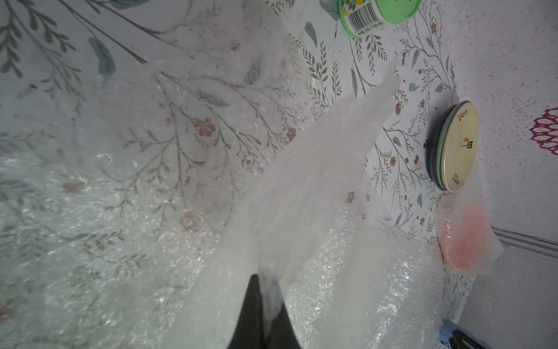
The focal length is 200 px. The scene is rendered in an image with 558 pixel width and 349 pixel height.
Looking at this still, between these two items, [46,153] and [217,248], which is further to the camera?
[217,248]

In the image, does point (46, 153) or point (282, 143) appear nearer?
point (46, 153)

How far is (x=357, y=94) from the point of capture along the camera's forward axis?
0.23 meters

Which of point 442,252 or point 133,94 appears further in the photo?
point 442,252

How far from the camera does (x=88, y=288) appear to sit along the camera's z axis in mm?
134

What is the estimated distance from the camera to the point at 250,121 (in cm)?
17.4

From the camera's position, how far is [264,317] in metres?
0.07

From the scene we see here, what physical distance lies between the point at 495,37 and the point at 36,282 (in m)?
0.62

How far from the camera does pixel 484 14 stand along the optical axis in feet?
1.03

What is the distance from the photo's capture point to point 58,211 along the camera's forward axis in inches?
4.80

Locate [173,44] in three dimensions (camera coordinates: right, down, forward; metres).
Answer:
(-0.067, -0.086, 0.139)

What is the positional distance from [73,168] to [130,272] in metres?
0.08

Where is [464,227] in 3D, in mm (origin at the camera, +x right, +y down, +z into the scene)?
(411, 107, 406)

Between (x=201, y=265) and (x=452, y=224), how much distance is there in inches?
20.06

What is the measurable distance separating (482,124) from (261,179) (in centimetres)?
55.6

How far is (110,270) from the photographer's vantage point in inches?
5.45

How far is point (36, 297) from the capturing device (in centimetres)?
12.2

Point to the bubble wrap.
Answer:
[302,187]
